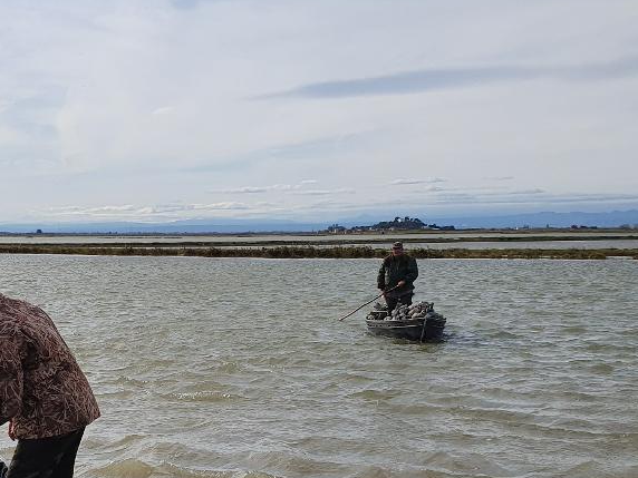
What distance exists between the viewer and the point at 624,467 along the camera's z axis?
12.1m

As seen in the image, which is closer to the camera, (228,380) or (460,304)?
(228,380)

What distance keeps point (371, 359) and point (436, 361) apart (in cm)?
144

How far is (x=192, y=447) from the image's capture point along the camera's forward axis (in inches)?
491

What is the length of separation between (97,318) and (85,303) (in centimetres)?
648

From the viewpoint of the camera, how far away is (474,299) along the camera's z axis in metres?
38.9

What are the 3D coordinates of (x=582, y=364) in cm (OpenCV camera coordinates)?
(570, 278, 2080)

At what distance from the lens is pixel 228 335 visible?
25.5 metres

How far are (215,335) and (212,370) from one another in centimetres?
611

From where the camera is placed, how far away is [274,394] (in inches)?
657

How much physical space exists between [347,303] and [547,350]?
45.2ft

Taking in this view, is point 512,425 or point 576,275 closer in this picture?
point 512,425

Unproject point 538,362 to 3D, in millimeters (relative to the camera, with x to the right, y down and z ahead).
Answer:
(4811, 2775, 20989)

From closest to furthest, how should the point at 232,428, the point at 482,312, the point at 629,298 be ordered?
the point at 232,428 < the point at 482,312 < the point at 629,298

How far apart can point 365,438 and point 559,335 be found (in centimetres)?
1386

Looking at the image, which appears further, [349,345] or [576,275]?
[576,275]

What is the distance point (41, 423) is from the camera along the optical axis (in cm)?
618

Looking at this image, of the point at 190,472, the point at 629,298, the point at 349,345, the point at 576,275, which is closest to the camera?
the point at 190,472

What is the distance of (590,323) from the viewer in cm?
2908

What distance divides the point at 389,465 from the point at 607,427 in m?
4.22

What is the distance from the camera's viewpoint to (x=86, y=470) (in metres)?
11.2

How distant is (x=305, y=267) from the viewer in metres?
63.1

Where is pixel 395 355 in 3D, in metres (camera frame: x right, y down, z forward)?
(1.75, 2.75, 21.63)
